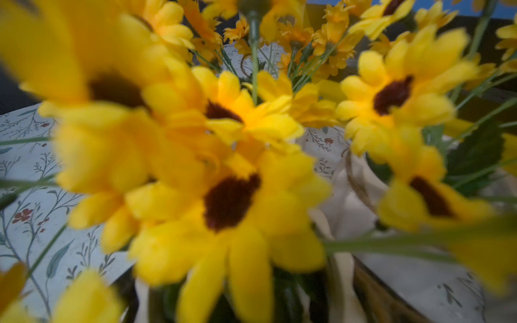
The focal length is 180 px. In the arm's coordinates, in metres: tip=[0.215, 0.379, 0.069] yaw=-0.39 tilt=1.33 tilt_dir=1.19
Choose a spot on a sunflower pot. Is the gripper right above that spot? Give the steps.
Sunflower pot: pixel (302, 310)
Where the gripper would land: (253, 297)
Gap right in the picture: about 0.020 m
Gap up in the picture: about -0.021 m
Picture right, in the arm's axes = (cos(yaw), sin(yaw)) = (cos(-0.39), sin(-0.39)) = (0.925, -0.380)
Picture up, in the arm's axes = (-sin(yaw), cos(yaw)) = (0.380, 0.925)
Move = gap right * picture right + gap up * picture up = 0.020 * (0.925, -0.380) + (-0.021) * (0.380, 0.925) = (0.011, -0.027) m
Goal = tip + move = (0.215, 0.379) + (0.011, -0.027) = (0.226, 0.352) m
Length of the move = sqrt(0.011^2 + (-0.027)^2) = 0.029 m
Lined up (within 0.02 m)? 0.029 >= 0.02, so no
